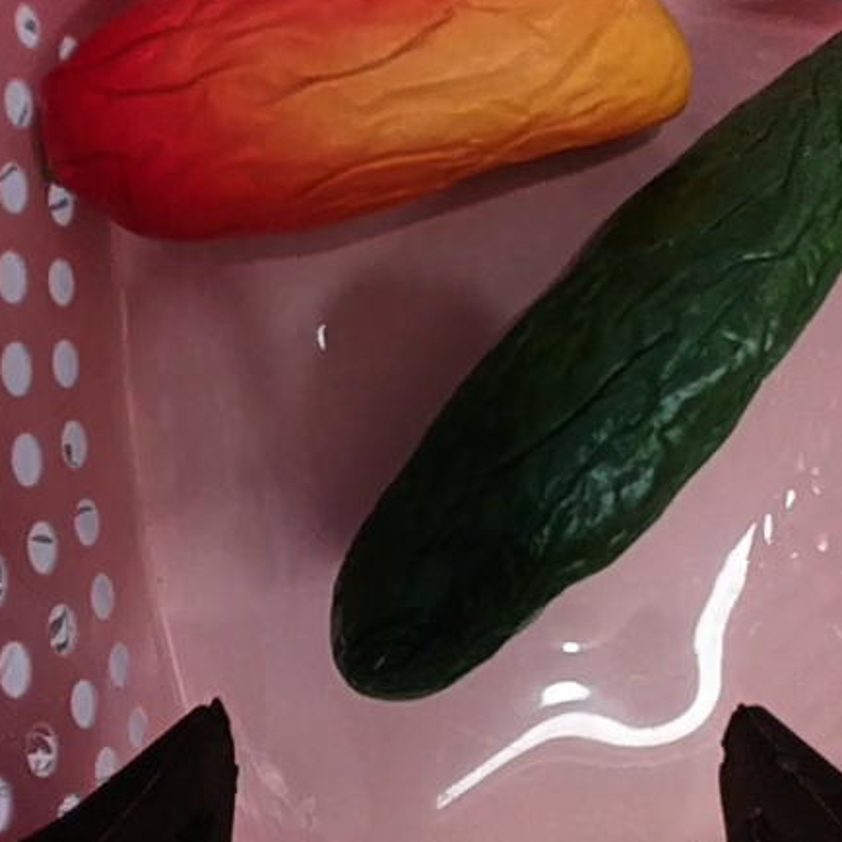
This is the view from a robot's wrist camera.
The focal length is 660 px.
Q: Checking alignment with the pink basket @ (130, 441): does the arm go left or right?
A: left
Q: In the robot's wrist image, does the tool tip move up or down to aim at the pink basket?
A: up
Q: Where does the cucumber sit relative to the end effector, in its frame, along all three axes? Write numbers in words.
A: right two centimetres / up five centimetres / forward three centimetres
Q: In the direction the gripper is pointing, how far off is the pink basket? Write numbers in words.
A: five centimetres
